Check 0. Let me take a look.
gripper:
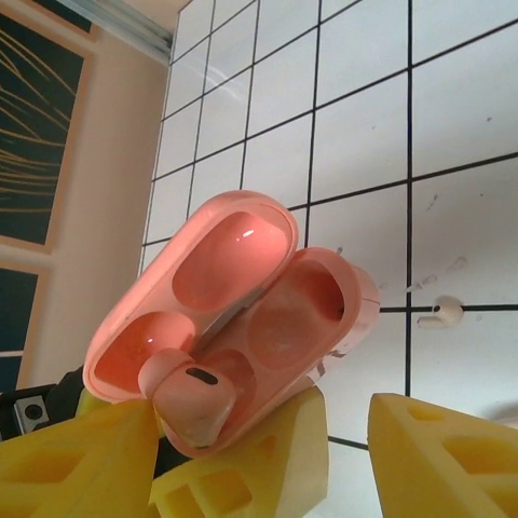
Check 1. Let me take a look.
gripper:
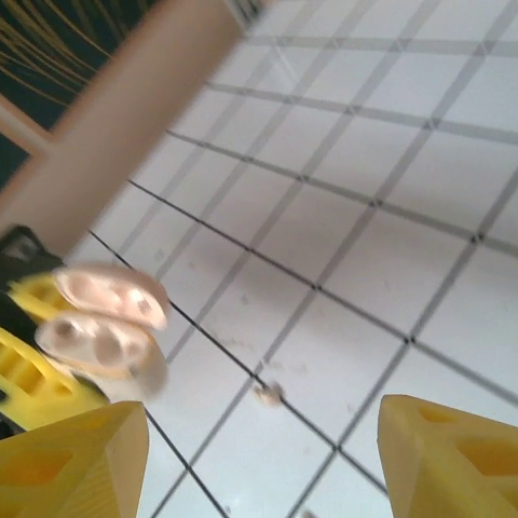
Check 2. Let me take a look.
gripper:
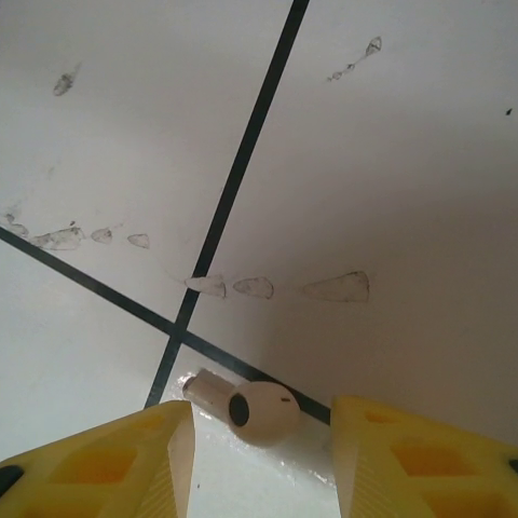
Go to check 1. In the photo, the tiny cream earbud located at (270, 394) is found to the right of the gripper.
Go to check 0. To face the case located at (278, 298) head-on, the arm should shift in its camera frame up.
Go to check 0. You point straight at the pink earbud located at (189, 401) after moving 0.015 metres left and 0.009 metres up.
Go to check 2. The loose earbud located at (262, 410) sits 0.002 metres from the gripper's fingertips.
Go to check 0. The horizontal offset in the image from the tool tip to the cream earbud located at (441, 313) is 0.124 metres right.
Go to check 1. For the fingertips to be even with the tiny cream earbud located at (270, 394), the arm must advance 0.213 metres.
